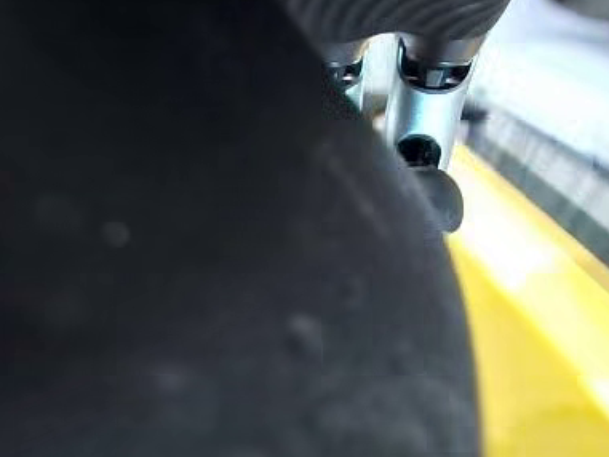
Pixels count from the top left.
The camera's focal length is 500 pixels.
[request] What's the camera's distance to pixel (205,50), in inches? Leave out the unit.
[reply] 2
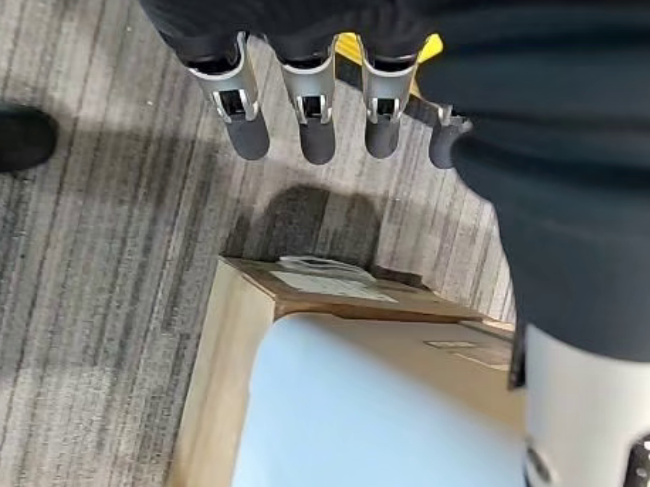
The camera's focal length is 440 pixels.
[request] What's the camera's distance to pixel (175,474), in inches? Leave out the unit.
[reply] 21
